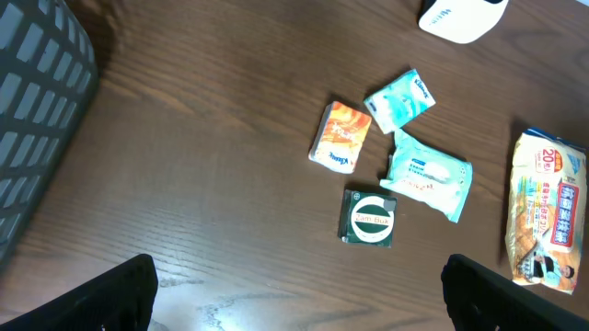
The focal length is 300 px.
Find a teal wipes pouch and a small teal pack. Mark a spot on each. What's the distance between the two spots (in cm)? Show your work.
Teal wipes pouch: at (430, 176), depth ~ 37.0 cm
Small teal pack: at (398, 104), depth ~ 36.7 cm
Gap in the image plane ~ 9.7 cm
Depth gap = 37.0 - 36.7 = 0.3 cm
Straight-line distance = sqrt(gap in the image plane**2 + depth gap**2) = sqrt(9.7**2 + 0.3**2) = 9.7 cm
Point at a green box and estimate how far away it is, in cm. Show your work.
Position in the image: (366, 219)
Opposite edges: (340, 215), (393, 221)
Size in the image = sqrt((393 - 340)**2 + (221 - 215)**2) = 53 px
Real size ~ 6.5 cm
Depth = focal length * real size / size in the image = 300 * 6.5 / 53 = 36.8 cm
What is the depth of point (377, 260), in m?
0.39
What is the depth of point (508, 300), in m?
0.07
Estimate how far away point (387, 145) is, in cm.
39.5
